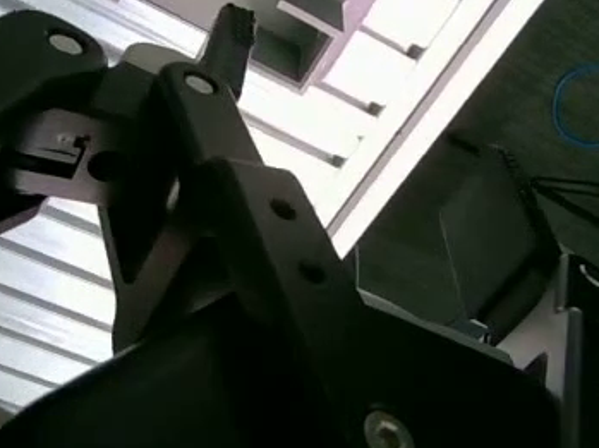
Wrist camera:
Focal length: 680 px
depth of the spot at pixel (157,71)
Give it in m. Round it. 0.12 m
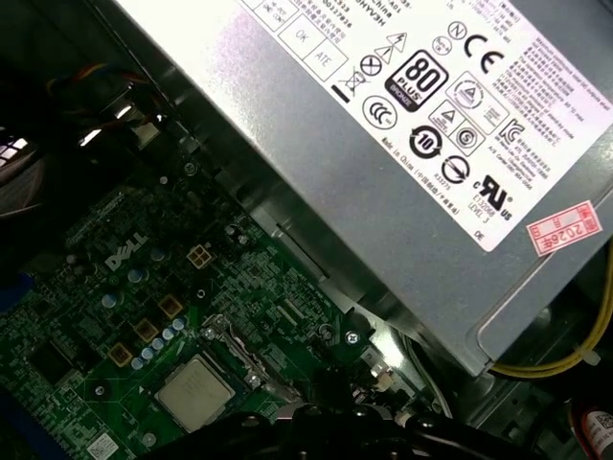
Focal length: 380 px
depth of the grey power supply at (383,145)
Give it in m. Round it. 0.08 m
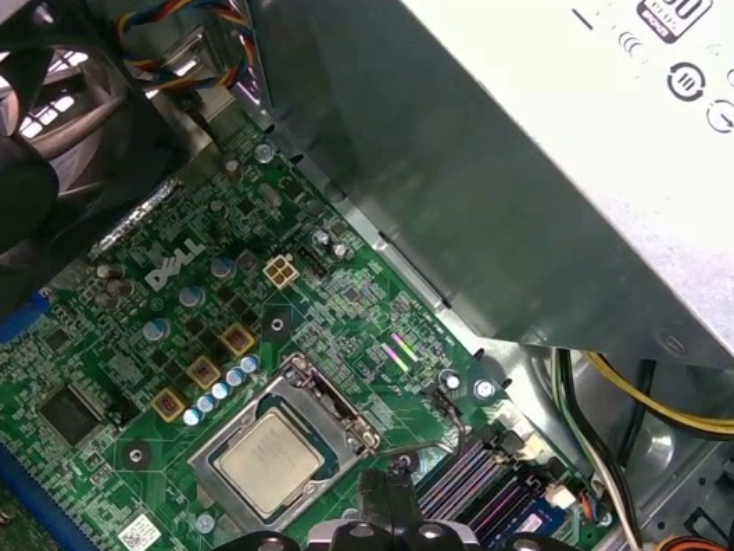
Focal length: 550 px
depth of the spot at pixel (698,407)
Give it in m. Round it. 0.25 m
